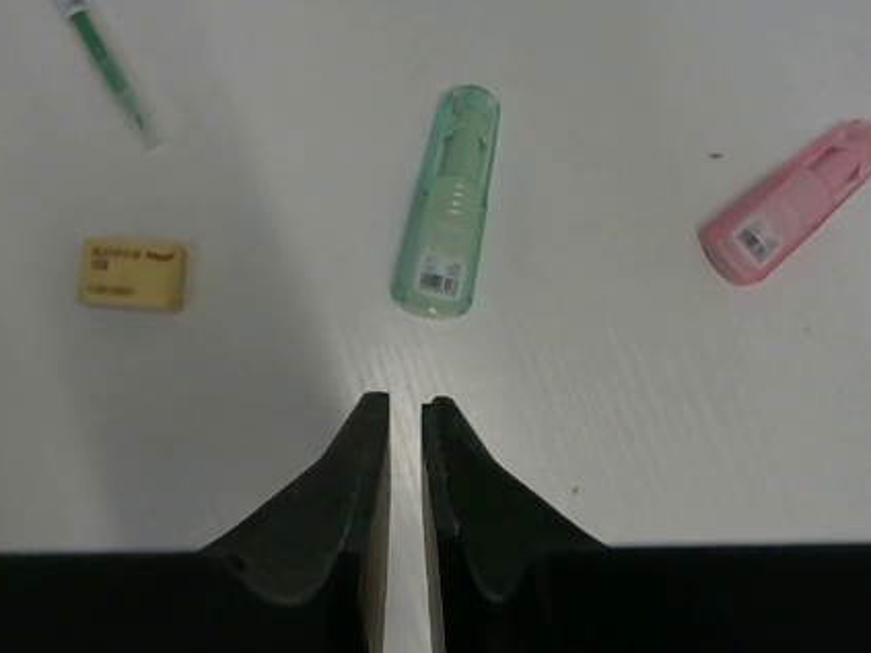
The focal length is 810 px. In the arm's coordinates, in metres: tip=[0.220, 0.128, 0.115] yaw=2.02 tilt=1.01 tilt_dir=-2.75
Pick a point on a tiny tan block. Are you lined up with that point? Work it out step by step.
Tiny tan block: pixel (126, 272)
Spot straight below the gripper: (369, 427)
Offset right in the picture ≈ -0.081 m
Offset up in the picture ≈ 0.050 m
Picture right, in the arm's axes = (cos(yaw), sin(yaw)) = (cos(2.02), sin(2.02)) = (-0.434, 0.901)
Picture up, in the arm's axes = (-sin(yaw), cos(yaw)) = (-0.901, -0.434)
Move = offset right · picture right + offset up · picture up = -0.081 · (-0.434, 0.901) + 0.050 · (-0.901, -0.434) = (-0.010, -0.095) m
Goal = tip + move = (0.220, 0.128) + (-0.010, -0.095) = (0.210, 0.033) m
Length of the move = √((-0.010)² + (-0.095)²) = 0.096 m
Lined up (within 0.02 m)? 0.096 ≥ 0.02, so no
